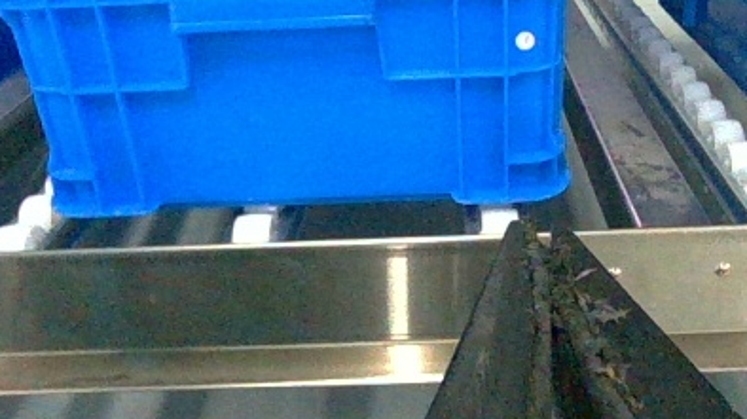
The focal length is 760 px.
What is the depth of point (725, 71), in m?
0.667
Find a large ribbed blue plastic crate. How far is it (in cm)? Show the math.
Position in the image: (268, 29)
Opposite edges: (18, 41), (562, 24)
Size in pixels = √((562 - 18)² + (41 - 24)²) = 544 px
Actual size ≈ 28.9 cm
Depth = focal length · actual size / size in pixels = 760 · 28.9 / 544 = 40.4 cm
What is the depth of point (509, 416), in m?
0.067
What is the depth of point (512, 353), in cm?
7.5
